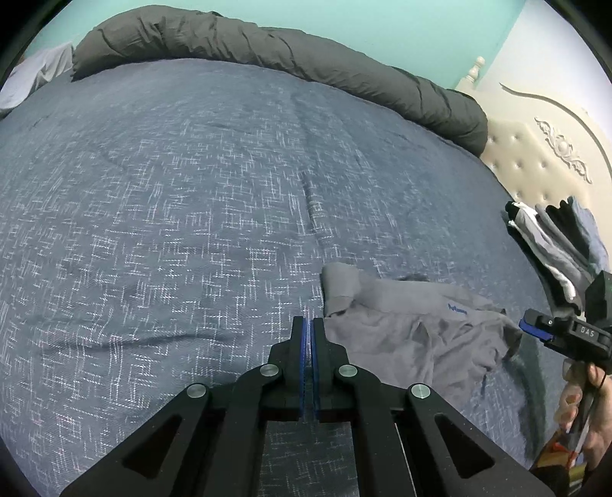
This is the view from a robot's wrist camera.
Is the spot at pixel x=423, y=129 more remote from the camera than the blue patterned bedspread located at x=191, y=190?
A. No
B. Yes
B
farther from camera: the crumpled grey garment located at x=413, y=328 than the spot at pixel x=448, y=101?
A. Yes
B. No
B
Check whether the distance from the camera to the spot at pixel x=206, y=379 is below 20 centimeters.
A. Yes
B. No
A
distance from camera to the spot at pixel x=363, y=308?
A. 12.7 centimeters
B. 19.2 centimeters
B
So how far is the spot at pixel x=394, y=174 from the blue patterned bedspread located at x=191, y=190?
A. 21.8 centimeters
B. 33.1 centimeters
B
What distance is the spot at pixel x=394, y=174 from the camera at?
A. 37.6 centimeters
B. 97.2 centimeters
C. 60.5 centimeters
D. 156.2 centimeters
A
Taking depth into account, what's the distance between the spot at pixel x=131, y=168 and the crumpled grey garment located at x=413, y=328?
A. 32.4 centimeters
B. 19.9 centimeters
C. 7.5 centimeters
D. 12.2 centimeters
A
